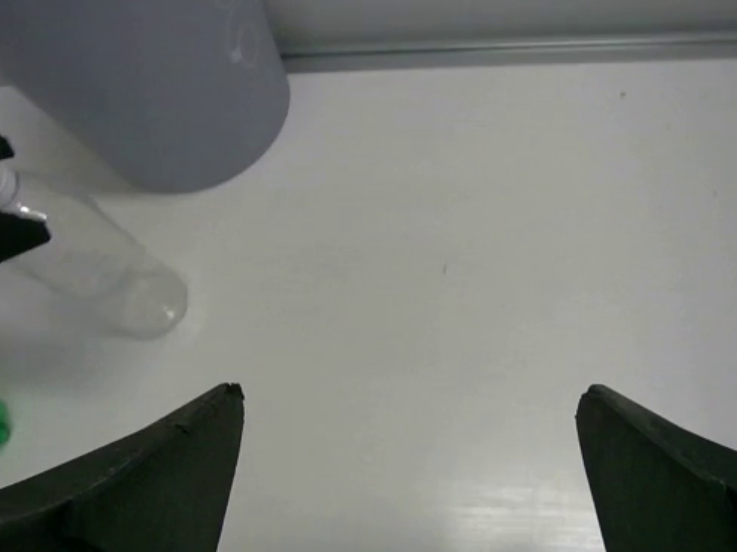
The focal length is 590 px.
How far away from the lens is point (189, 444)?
115mm

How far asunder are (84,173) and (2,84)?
0.613 feet

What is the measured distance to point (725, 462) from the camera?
8.6 cm

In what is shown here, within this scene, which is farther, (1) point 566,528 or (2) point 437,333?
(2) point 437,333

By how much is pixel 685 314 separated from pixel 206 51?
0.408 metres

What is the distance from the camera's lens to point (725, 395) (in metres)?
0.395

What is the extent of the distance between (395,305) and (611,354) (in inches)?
6.76

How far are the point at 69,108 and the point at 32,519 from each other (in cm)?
45.0

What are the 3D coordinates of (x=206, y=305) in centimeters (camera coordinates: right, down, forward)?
(-13.7, 2.5, 51.5)

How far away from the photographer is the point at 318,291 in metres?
0.499

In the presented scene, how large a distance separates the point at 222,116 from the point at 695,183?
15.57 inches

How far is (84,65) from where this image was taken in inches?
16.31

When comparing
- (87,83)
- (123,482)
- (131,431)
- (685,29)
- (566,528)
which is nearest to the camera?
(123,482)

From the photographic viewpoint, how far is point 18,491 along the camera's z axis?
0.086 meters

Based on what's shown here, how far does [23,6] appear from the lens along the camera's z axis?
0.365 meters

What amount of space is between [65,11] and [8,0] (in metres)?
0.028

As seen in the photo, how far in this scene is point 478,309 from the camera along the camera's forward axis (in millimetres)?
463

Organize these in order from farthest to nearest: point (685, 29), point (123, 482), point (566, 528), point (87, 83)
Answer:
point (685, 29) > point (87, 83) > point (566, 528) > point (123, 482)

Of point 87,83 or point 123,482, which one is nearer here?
point 123,482

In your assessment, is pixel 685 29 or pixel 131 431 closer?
pixel 131 431

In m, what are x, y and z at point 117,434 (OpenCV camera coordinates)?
(-0.199, 0.127, 0.481)

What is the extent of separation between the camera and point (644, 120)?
506mm

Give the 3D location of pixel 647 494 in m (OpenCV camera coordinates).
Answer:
(0.050, 0.039, 0.099)
